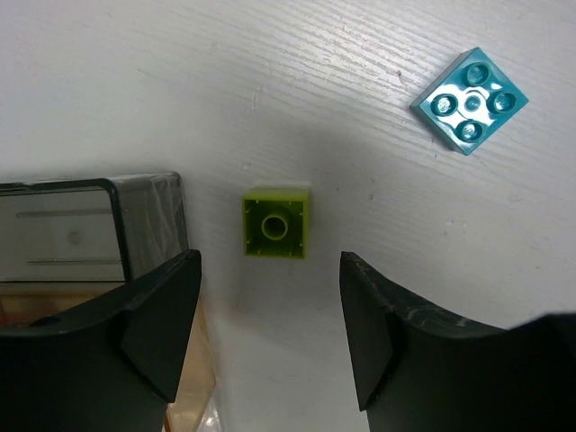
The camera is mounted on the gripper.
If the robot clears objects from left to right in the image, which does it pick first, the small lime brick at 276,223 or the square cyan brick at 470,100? the small lime brick
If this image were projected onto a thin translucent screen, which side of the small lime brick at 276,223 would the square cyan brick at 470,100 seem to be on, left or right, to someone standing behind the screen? left
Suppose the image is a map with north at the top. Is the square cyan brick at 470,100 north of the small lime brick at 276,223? yes
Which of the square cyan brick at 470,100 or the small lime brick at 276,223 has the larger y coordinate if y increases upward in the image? the square cyan brick
